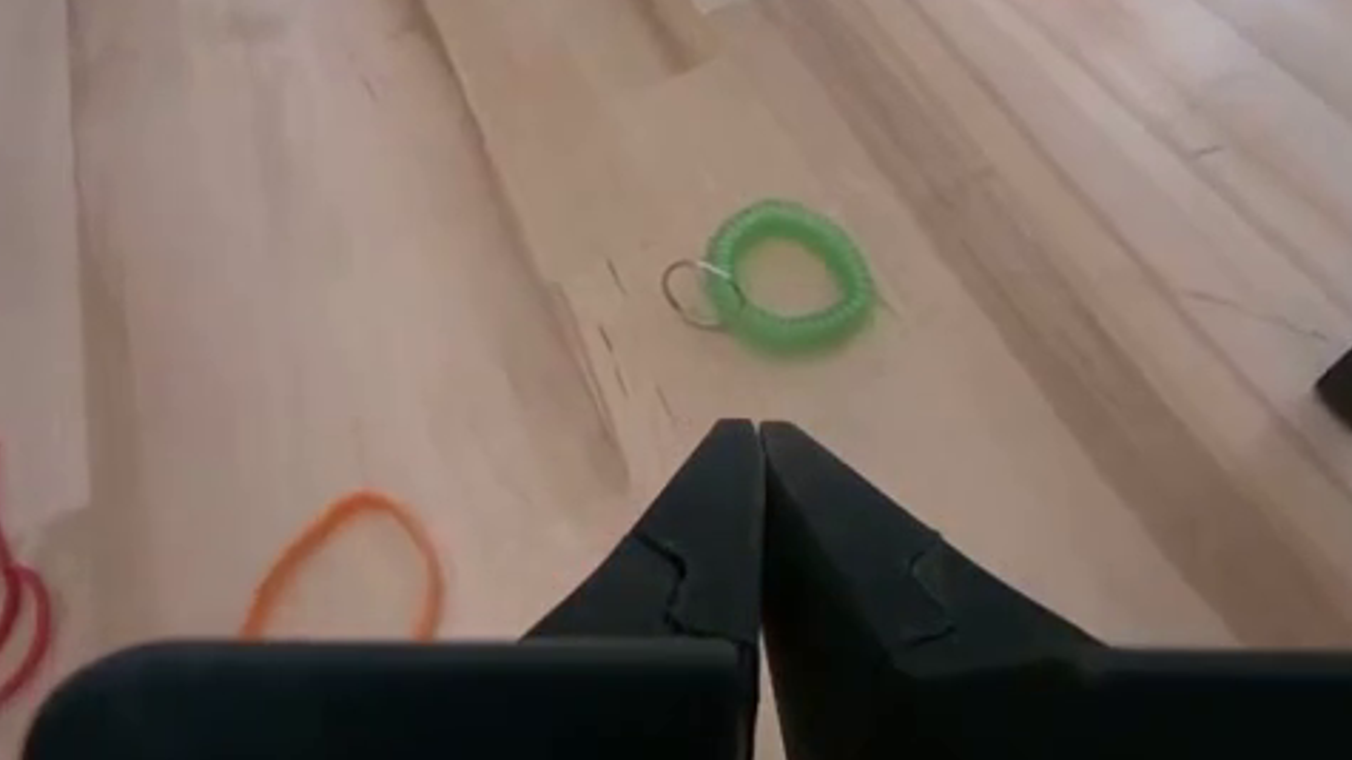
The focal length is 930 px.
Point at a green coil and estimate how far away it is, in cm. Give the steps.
Position in the image: (787, 334)
Edges: (715, 314), (853, 245)
Apparent span = sqrt((853 - 715)^2 + (314 - 245)^2) = 154 px
Actual span ≈ 4.7 cm
Depth = focal length * actual span / apparent span = 930 * 4.7 / 154 = 28.4 cm
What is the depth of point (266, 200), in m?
0.311
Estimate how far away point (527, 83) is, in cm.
33.2
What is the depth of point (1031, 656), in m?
0.056
